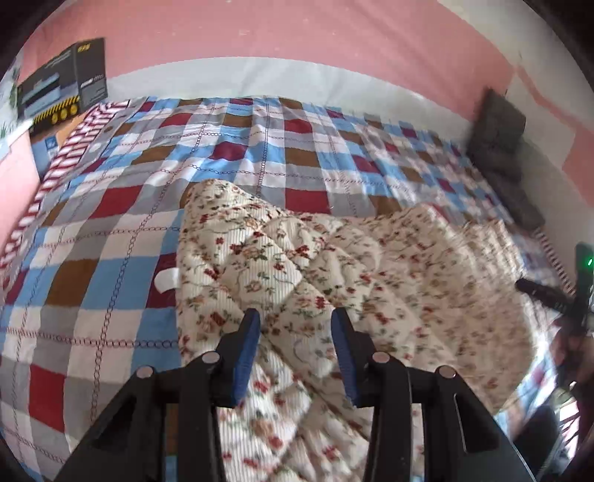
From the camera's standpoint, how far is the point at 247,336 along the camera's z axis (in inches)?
3.65

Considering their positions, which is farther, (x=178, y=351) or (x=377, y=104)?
(x=377, y=104)

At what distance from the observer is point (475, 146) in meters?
0.739

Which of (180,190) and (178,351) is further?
(180,190)

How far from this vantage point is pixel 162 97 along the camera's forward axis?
52.7 centimetres

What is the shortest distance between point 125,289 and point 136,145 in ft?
1.201

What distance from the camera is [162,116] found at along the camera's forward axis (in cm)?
44.3

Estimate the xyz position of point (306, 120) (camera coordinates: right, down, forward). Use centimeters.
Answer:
(3.4, -37.1, 55.3)

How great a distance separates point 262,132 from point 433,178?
0.498 metres

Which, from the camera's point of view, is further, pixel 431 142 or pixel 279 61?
pixel 431 142

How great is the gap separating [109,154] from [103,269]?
0.325 meters

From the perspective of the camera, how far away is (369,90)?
628 mm

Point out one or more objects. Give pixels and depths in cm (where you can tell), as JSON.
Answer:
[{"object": "black box", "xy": [63, 89]}, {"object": "checked bedspread", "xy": [223, 148], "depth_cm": 41.4}]

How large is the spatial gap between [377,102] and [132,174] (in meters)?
0.809

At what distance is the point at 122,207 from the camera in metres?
0.264

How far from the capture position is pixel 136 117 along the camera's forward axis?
1.392 ft

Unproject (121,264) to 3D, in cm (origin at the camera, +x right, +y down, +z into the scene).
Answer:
(-20.1, 1.2, 21.1)

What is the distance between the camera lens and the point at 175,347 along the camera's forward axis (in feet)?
0.581
